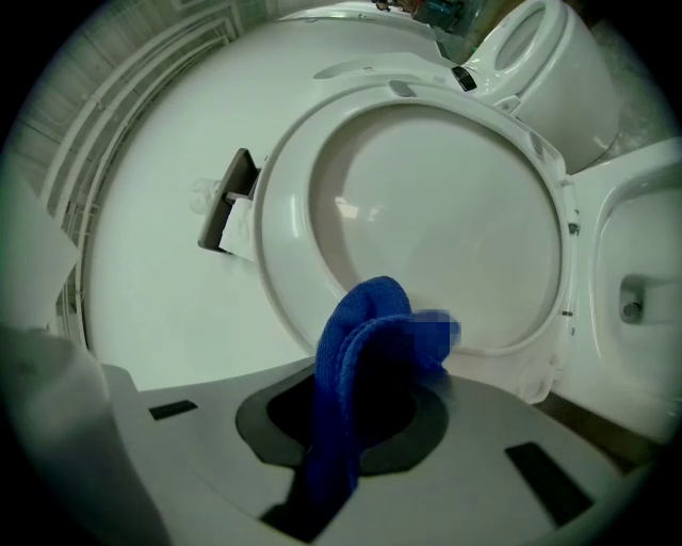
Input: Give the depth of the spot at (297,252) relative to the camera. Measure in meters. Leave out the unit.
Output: 0.124
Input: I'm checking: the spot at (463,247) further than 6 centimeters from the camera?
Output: Yep.
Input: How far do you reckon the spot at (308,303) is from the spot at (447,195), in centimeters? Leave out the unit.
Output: 16.0
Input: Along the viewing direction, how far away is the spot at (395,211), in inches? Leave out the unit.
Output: 5.2
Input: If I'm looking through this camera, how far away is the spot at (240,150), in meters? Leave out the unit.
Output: 0.332
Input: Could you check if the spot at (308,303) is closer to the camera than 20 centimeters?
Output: Yep.
